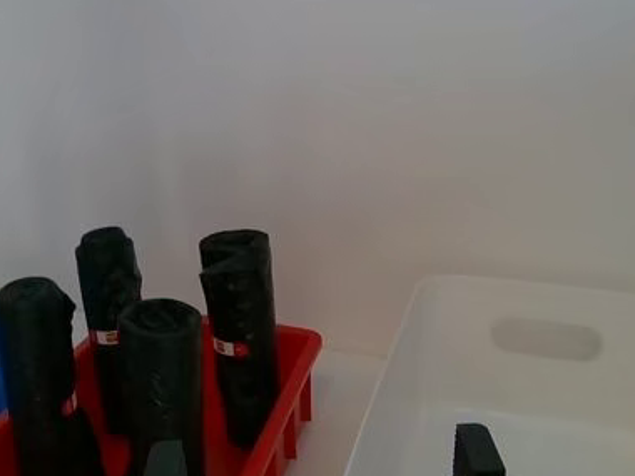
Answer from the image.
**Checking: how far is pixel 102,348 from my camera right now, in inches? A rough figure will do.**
18 inches

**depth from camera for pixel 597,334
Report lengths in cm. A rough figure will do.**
48 centimetres

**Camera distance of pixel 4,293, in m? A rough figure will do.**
0.36 metres

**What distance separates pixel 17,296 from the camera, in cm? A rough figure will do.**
36 centimetres

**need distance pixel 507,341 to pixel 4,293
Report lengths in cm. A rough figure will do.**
35 centimetres

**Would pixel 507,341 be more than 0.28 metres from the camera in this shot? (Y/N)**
Y

